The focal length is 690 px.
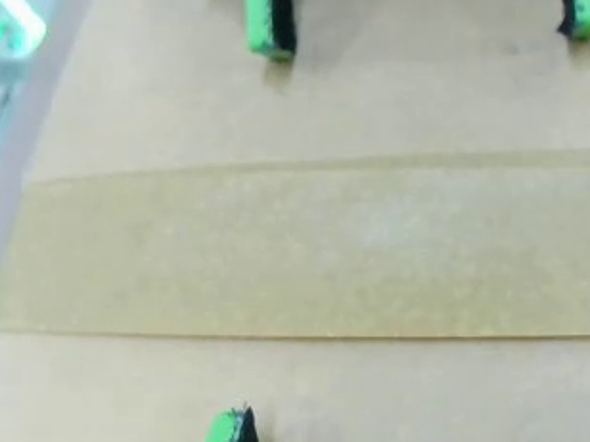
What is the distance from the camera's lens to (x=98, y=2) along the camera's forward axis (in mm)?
272

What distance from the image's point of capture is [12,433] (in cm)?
18.7

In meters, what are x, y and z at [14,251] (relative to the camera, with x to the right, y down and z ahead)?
(-0.093, 0.009, 0.219)

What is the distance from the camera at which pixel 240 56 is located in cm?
23.2

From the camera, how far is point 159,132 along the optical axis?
0.225 meters

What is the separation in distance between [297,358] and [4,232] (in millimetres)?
255

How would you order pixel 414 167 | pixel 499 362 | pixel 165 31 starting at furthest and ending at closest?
pixel 165 31 > pixel 414 167 > pixel 499 362

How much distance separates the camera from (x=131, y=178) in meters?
0.219

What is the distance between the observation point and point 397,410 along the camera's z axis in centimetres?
16.0

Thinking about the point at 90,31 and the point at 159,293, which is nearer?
the point at 159,293

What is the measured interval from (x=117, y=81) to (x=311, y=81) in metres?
0.073

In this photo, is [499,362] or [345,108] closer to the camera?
[499,362]

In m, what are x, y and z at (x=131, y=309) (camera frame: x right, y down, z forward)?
(-0.047, 0.024, 0.195)

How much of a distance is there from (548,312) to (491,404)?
2.7 cm

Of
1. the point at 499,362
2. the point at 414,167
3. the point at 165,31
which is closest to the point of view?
the point at 499,362

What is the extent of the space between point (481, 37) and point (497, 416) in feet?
0.388

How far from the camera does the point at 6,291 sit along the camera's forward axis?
0.695 ft

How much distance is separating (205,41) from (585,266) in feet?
0.491

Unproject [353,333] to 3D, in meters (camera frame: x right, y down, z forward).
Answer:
(0.014, 0.028, 0.172)

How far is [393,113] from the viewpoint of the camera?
0.666 feet

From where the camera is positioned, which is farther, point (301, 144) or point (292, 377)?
point (301, 144)

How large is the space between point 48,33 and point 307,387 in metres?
0.354

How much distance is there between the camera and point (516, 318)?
162 millimetres
